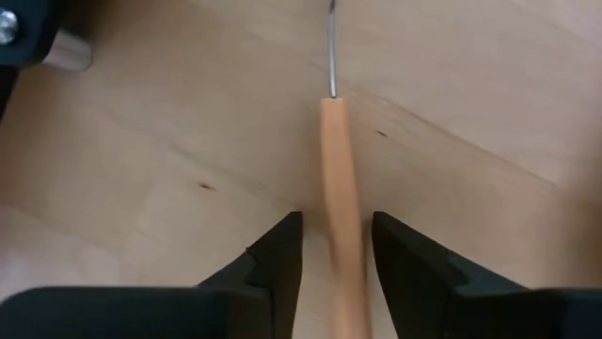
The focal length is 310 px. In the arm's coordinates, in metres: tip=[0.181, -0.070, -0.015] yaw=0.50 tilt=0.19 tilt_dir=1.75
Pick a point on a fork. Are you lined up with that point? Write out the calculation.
Fork: pixel (340, 197)
Spot straight below the gripper: (331, 225)
Error right in the image ≈ 0.000 m
Error up in the image ≈ 0.015 m
Image right, in the arm's axes = (cos(yaw), sin(yaw)) = (cos(0.50), sin(0.50)) = (0.878, 0.479)
Image up, in the arm's axes = (-sin(yaw), cos(yaw)) = (-0.479, 0.878)
Move = error right × image right + error up × image up = 0.000 × (0.878, 0.479) + 0.015 × (-0.479, 0.878) = (-0.007, 0.013) m
New position = tip + move = (0.181, -0.070) + (-0.007, 0.013) = (0.174, -0.057) m
Distance to move = √((-0.007)² + 0.013²) = 0.015 m
Lined up (within 0.02 m)? 0.015 < 0.02, so yes
